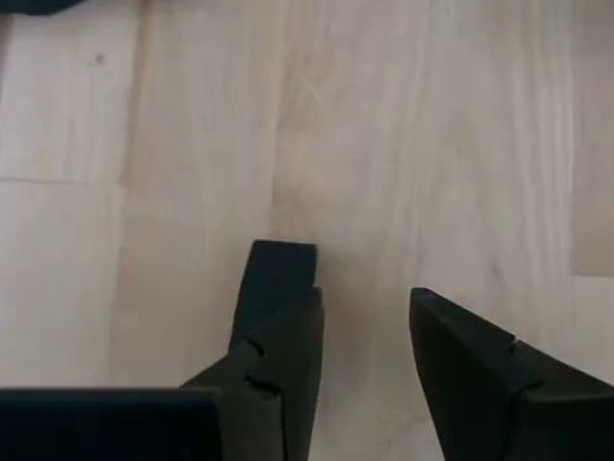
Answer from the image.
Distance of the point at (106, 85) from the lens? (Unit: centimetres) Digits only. 14.2
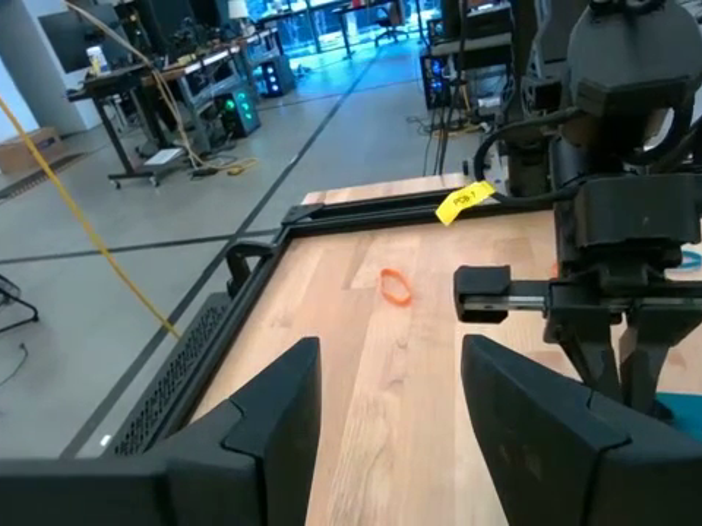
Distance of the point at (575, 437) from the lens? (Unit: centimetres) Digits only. 6.3
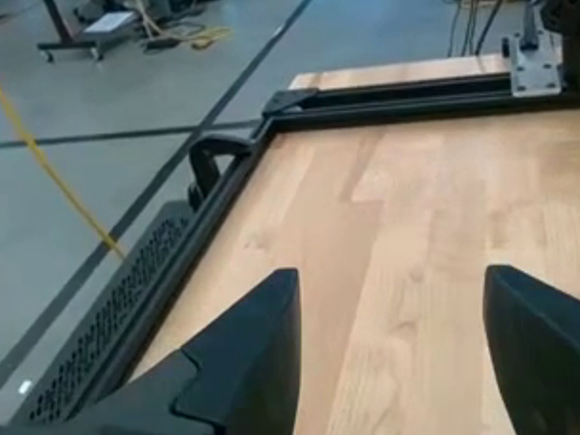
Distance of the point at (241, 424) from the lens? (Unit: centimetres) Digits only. 6.7
